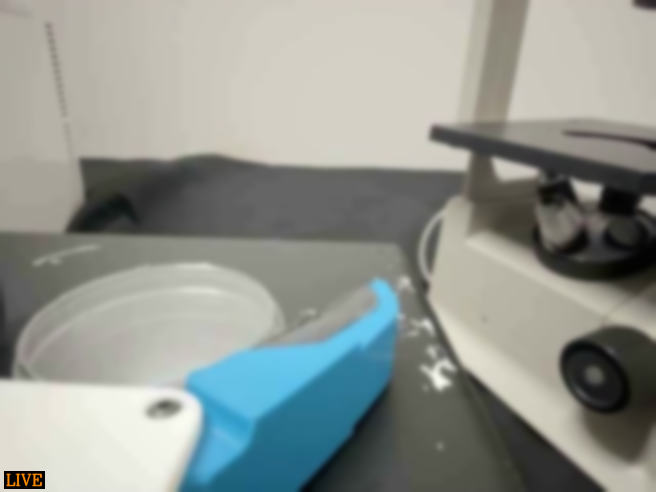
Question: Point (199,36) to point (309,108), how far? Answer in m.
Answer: ~0.275 m

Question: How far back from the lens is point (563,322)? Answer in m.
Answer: 0.298 m or so.

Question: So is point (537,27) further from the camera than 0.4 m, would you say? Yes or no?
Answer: Yes.

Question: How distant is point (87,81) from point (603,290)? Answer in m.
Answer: Close to 1.091 m.

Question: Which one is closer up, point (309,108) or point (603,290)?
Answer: Point (603,290) is nearer.

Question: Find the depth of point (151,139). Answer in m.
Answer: About 1.064 m.

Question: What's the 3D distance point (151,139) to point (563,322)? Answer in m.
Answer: 1.004 m

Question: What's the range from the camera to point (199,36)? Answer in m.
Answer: Roughly 0.968 m from the viewpoint.

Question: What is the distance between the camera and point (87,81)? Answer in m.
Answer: The camera is 1.012 m from point (87,81).

